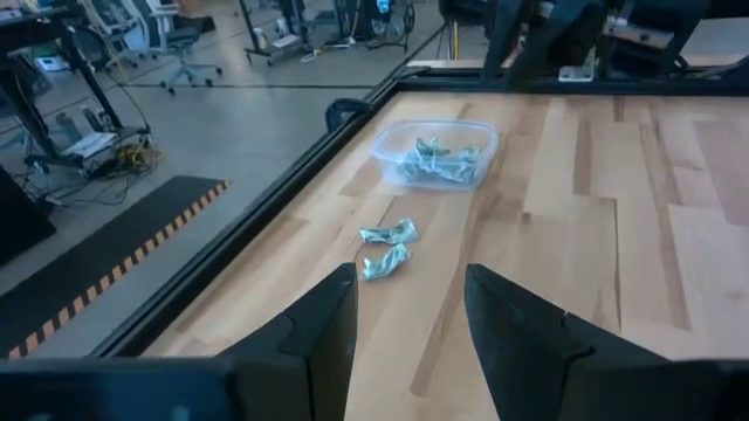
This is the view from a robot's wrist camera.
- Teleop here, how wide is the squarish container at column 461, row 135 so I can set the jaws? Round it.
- 5 inches.
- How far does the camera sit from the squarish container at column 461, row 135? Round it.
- 19 inches.
